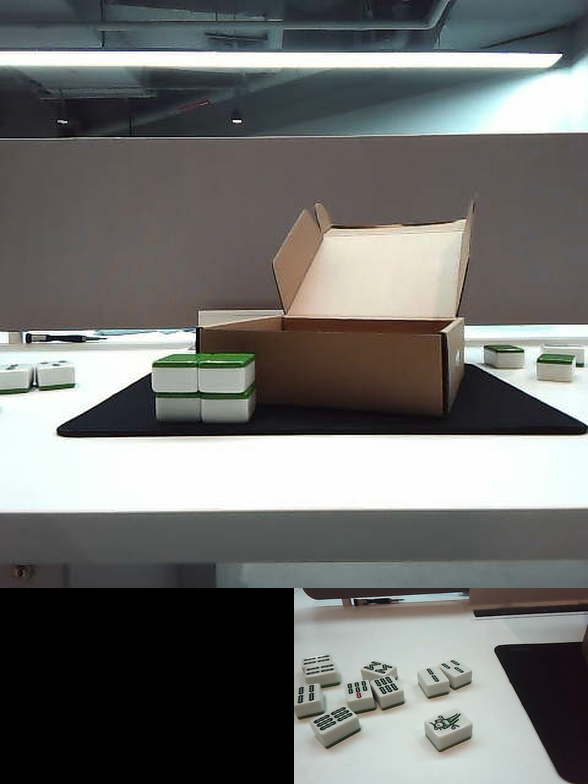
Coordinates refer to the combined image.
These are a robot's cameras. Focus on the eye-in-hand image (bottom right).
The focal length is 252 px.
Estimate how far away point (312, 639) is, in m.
0.515
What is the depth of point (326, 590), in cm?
65.6
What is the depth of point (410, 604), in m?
0.673
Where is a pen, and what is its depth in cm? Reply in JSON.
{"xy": [379, 600], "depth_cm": 68.9}
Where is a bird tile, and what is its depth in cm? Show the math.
Location: (448, 730)
Opposite edges: (428, 738), (469, 720)
Size in the image = √((469 − 428)² + (738 − 720)²) = 45 px
Physical size ≈ 4.8 cm
Distance from the camera = focal length × physical size / size in the image = 252 × 4.8 / 45 = 26.9 cm
